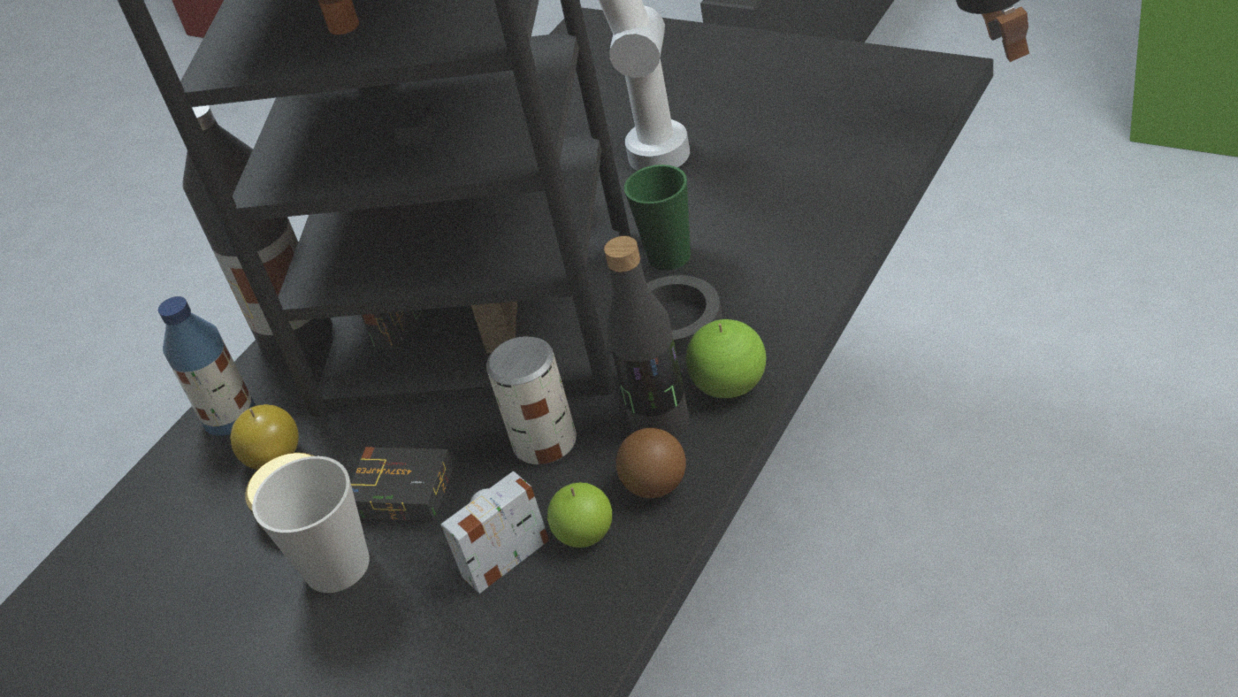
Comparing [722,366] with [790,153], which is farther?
[790,153]

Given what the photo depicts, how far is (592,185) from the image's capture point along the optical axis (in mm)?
1484

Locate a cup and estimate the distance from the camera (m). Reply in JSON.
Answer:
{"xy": [661, 214], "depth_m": 1.525}

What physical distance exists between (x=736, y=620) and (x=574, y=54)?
96.8 centimetres

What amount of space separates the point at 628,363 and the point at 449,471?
0.227m

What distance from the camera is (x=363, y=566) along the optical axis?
1336 millimetres

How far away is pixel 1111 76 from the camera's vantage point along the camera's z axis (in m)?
2.885

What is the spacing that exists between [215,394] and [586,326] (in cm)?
41.1

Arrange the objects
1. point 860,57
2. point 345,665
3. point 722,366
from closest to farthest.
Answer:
point 345,665 < point 722,366 < point 860,57

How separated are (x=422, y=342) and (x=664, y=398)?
330 mm

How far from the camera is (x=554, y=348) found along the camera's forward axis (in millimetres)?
1504

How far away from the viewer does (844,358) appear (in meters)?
2.424

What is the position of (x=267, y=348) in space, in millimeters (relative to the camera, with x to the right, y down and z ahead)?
(-399, -1, 1586)

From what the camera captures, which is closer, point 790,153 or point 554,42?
point 554,42

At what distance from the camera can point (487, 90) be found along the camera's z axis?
4.624 feet

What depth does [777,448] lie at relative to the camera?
2.299 m

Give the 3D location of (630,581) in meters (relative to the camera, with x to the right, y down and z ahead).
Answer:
(0.010, 0.213, 1.277)

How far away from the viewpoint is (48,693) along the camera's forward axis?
4.271 feet
